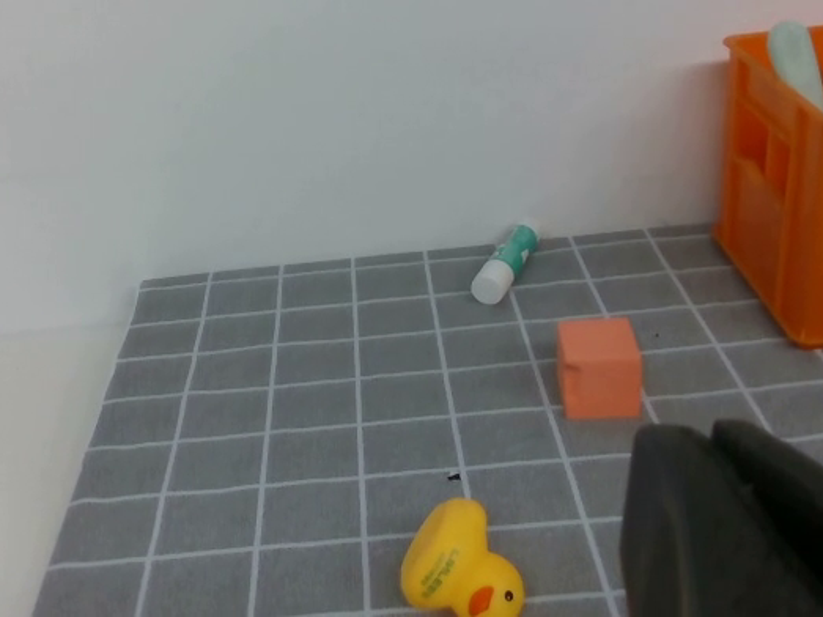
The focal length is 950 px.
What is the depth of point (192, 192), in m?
0.644
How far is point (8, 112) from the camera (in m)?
0.619
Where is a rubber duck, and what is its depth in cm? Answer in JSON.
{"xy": [460, 564], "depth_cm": 37.1}
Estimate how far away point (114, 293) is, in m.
0.682
